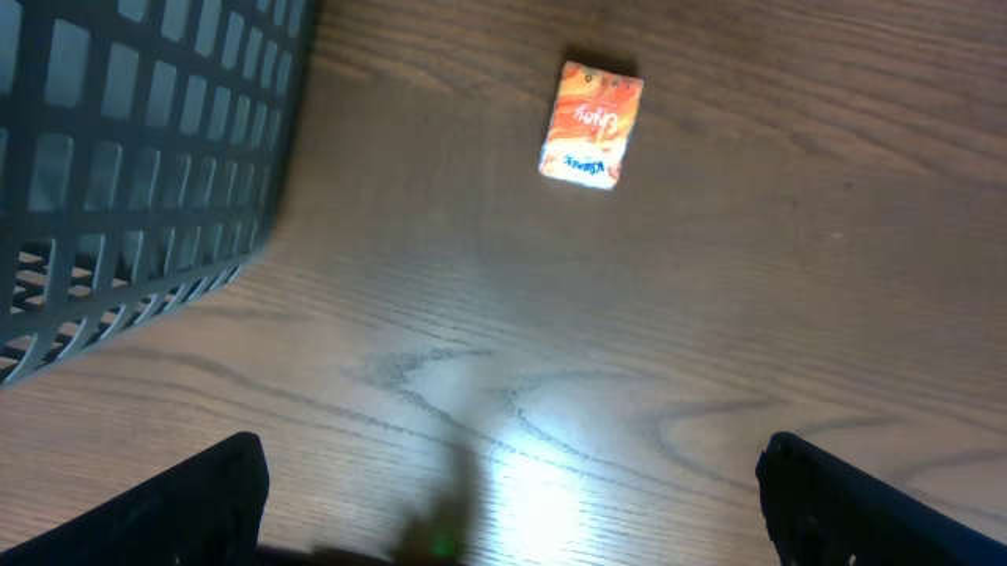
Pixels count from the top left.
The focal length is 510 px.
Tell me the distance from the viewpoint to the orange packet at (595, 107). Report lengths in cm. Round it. Its depth is about 33 cm.
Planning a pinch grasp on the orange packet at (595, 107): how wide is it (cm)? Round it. Maybe 5 cm.
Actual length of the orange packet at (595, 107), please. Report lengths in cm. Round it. Maybe 7 cm.
